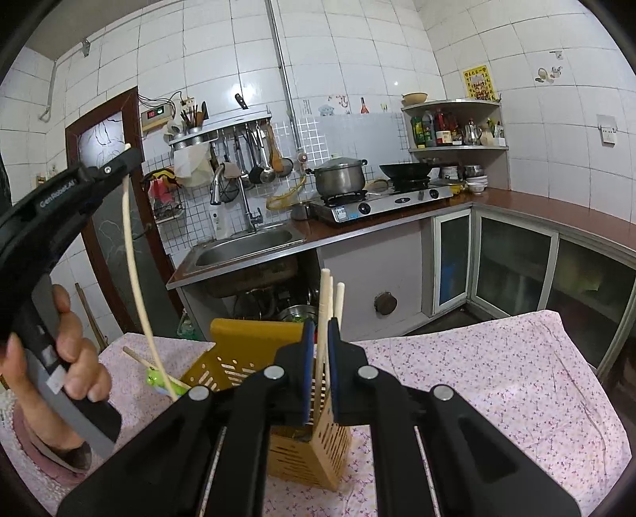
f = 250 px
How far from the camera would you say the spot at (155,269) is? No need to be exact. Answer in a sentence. The distance between the lens and the spot at (155,269) is 130 centimetres.
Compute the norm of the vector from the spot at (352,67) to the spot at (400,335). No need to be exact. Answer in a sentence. The 3D distance between the spot at (352,67) and the spot at (400,335) comes to 172 centimetres.
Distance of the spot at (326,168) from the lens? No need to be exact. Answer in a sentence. The image puts the spot at (326,168) at a depth of 106 centimetres.
